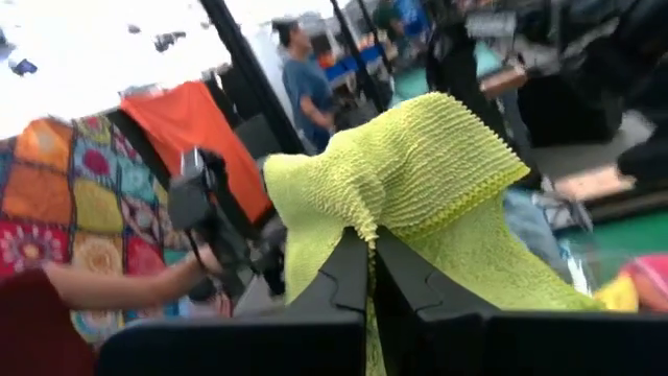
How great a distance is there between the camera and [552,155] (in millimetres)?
2208

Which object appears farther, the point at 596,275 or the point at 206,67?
the point at 206,67

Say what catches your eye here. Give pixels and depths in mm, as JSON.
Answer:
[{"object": "towel", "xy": [419, 198], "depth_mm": 116}]

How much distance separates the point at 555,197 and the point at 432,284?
778 millimetres

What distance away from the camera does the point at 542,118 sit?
2.224 metres

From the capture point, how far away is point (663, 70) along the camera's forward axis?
0.328 m

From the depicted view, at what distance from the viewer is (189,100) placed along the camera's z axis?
3.430m

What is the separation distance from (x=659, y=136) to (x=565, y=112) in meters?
2.223

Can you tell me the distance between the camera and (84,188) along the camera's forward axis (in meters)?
2.246

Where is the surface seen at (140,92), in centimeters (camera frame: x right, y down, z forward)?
(-173.3, -86.8, 303.0)

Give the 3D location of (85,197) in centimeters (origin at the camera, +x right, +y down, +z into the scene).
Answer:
(-164.7, 6.2, 223.0)

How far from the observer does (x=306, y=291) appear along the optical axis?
6.5 cm

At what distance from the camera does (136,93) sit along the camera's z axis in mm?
2993

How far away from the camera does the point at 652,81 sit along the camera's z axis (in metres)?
0.331

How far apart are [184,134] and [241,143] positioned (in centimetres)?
62.0

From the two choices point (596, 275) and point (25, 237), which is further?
point (25, 237)

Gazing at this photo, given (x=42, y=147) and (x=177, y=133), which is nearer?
(x=42, y=147)

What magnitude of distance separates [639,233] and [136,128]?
3.256 m
